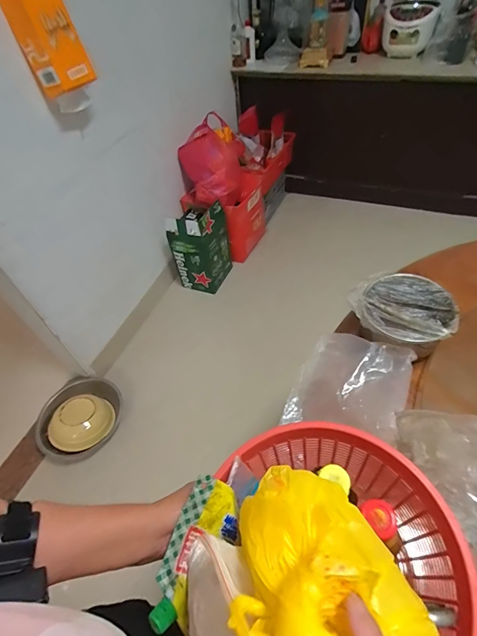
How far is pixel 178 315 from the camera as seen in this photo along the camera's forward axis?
69.07 inches

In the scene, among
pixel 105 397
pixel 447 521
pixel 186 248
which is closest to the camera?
pixel 447 521

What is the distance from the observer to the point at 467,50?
158.3 centimetres

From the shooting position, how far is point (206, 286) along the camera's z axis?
5.722ft

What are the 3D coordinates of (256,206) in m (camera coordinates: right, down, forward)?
(0.090, -0.567, 1.784)

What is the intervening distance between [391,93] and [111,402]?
199.2cm

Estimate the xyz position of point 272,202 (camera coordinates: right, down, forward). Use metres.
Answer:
(0.217, -0.731, 2.206)

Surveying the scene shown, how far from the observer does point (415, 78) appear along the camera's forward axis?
169.6 centimetres

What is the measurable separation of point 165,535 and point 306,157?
7.003ft

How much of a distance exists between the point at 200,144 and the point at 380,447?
153.5 centimetres

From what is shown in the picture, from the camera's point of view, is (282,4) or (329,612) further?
(282,4)

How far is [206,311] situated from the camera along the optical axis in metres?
1.76

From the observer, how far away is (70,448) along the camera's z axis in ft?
4.10

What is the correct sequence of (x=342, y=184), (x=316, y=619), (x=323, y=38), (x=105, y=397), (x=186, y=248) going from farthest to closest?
(x=342, y=184), (x=323, y=38), (x=186, y=248), (x=105, y=397), (x=316, y=619)

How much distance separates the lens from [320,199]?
7.329 feet

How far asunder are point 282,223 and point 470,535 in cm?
194.8

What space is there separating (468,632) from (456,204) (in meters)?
2.12

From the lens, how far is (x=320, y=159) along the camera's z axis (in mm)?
2085

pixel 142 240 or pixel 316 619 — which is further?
pixel 142 240

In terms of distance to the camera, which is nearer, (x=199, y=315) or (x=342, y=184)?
(x=199, y=315)

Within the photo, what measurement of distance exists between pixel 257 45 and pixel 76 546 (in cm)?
239.8

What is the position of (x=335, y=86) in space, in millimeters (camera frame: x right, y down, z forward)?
(505, -1206, 1822)

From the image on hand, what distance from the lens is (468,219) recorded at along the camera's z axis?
6.349 ft
